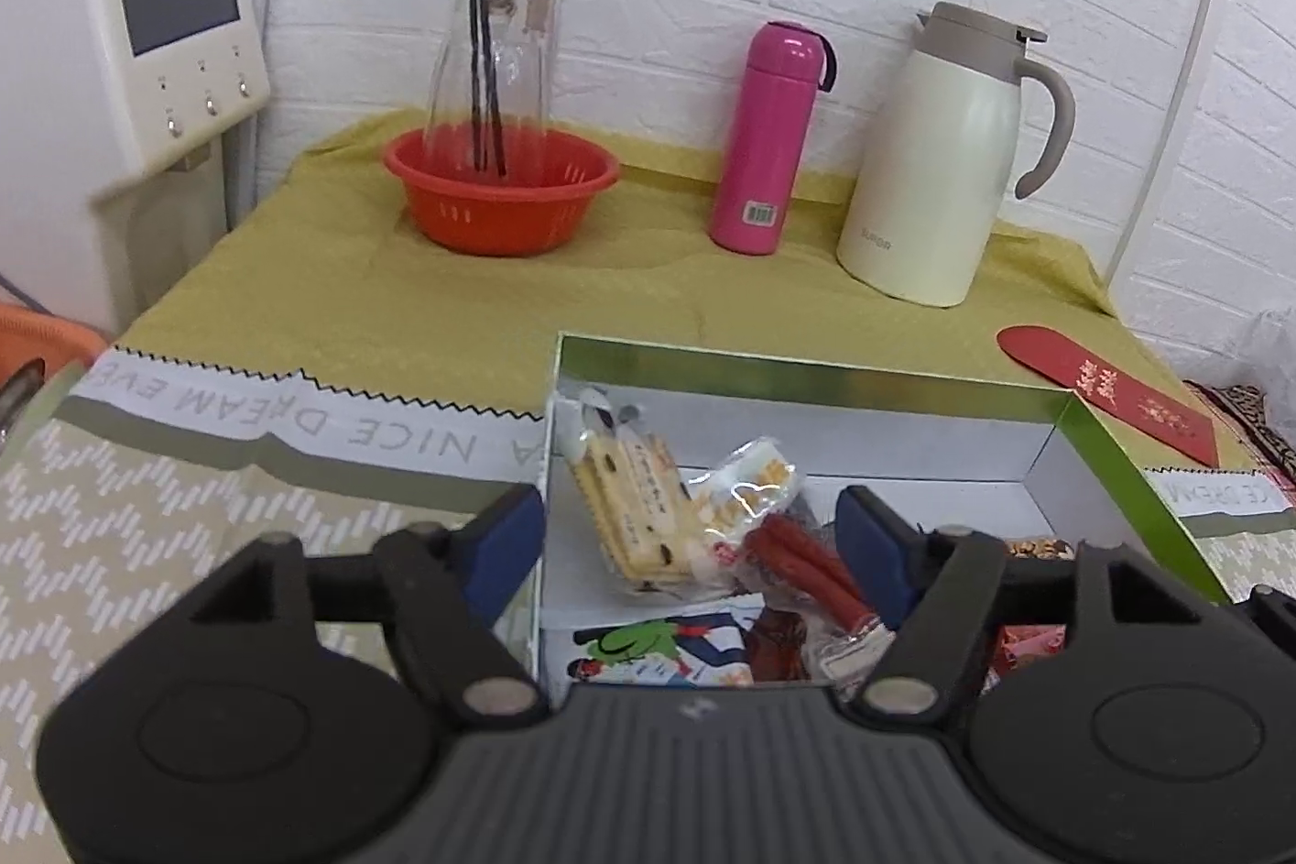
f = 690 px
[request] After spinning the image a full circle, would the cream thermos jug lie left or right of centre? Answer in JSON.
[reply] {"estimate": "right"}
[request] After a pan to centre the cream thermos jug that stops halfway, on which side of centre does the cream thermos jug remain, right or left? Answer in JSON.
[reply] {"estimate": "right"}
